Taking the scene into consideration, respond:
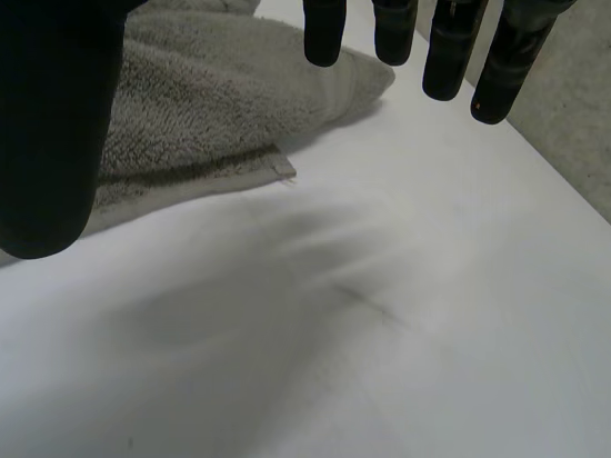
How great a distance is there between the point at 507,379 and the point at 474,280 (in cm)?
7.3

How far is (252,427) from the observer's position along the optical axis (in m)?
0.168

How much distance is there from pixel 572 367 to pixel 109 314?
11.79 inches

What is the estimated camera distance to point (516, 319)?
0.999 feet

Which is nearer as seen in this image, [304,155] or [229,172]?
[229,172]

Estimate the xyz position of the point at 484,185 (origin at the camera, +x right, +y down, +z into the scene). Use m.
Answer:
(0.178, -0.044, 0.432)

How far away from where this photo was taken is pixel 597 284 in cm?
41.9

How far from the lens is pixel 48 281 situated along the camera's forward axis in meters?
0.164

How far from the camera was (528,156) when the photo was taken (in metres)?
0.585

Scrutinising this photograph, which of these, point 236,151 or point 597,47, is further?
point 597,47

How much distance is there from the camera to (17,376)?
141mm

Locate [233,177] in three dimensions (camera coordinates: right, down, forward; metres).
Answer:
(-0.041, -0.030, 0.252)

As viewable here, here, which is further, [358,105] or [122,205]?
[358,105]

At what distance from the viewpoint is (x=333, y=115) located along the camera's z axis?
1.100 ft

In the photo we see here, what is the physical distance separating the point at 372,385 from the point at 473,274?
0.475 ft

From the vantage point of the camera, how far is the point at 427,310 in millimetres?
262

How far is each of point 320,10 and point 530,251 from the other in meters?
0.334

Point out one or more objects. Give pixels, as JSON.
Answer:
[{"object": "towel", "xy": [201, 101]}]
